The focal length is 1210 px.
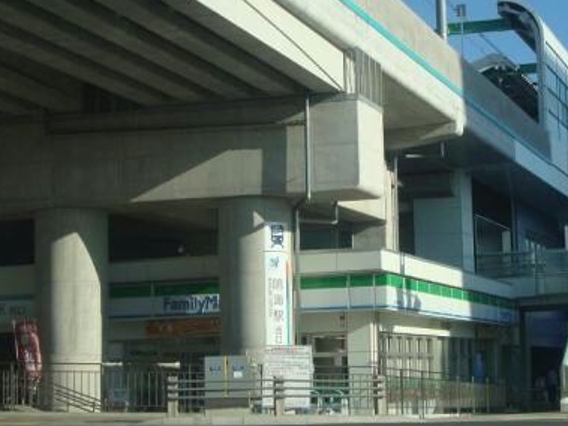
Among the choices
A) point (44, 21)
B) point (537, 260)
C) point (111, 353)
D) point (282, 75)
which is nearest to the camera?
point (44, 21)

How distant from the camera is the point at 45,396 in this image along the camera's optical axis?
34.9 metres

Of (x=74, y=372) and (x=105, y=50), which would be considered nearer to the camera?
(x=105, y=50)

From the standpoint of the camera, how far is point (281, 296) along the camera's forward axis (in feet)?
113

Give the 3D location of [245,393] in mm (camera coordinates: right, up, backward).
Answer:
(-1047, -4876, -32821)

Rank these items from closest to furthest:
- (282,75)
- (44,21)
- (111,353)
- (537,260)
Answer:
(44,21) < (282,75) < (111,353) < (537,260)

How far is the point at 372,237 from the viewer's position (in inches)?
1661

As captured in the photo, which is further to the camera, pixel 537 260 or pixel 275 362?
pixel 537 260

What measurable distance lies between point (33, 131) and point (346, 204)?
10.1 metres

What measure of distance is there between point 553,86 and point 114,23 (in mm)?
33434

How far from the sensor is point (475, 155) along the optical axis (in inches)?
1812

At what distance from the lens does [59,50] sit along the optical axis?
98.0 ft

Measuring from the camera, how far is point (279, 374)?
32.4 meters

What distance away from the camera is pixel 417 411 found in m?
37.3

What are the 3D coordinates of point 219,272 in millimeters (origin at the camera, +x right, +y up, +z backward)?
(-1884, -1736, -35674)

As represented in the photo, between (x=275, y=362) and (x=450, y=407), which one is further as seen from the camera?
(x=450, y=407)

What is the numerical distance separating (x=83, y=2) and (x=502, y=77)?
117 ft

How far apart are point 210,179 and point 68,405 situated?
756 cm

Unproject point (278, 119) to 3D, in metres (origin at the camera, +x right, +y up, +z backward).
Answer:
(-0.17, 2.63, -33.99)

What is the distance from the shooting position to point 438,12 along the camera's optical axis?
139ft

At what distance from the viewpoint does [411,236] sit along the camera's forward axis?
4969 cm

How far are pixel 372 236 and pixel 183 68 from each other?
43.1 feet

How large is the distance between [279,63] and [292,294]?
7924mm
